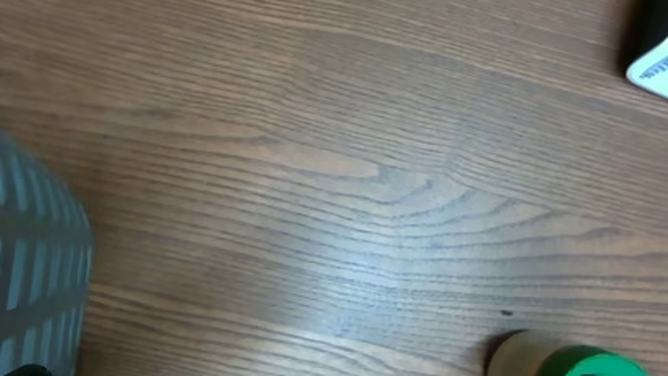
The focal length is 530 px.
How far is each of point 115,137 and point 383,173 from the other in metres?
0.184

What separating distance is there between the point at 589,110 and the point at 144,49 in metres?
0.326

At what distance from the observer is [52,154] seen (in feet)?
1.111

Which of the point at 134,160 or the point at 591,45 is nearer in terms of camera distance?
the point at 134,160

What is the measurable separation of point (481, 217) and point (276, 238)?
0.147 metres

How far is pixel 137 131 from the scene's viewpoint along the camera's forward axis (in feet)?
1.147

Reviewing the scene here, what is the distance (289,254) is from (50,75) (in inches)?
7.89

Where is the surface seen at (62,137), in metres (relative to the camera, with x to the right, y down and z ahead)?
(-0.181, -0.033, 0.341)

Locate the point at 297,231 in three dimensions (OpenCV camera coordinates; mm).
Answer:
(-25, 30, 357)

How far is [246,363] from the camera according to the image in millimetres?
341

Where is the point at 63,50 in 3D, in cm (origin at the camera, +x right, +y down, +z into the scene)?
(-18.2, -9.2, 34.9)

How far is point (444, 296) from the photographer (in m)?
0.367

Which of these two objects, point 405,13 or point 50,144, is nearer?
point 50,144

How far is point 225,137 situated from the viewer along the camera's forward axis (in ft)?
1.174

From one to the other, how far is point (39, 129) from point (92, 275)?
0.103 m

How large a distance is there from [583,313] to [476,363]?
0.088m

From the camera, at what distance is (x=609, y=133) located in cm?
40.2

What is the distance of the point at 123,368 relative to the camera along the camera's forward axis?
0.329m

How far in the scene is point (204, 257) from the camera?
345mm

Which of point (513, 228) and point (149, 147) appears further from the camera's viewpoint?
point (513, 228)

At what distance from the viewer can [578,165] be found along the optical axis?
1.297 ft
